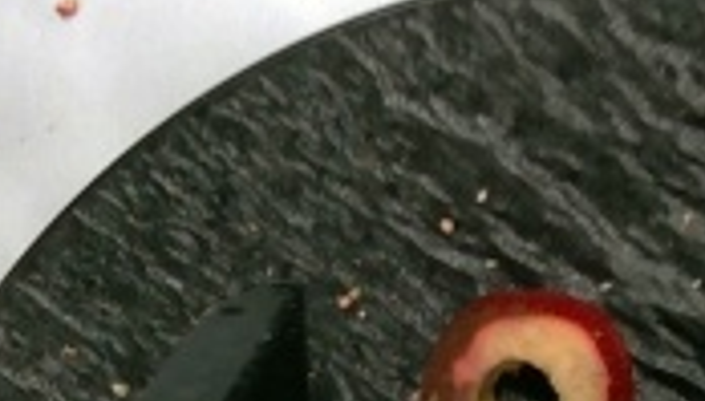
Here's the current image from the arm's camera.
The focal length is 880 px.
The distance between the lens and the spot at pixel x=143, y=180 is 5.4 inches.
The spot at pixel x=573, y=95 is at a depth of 4.9 inches.
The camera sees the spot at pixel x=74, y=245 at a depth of 5.4 inches.
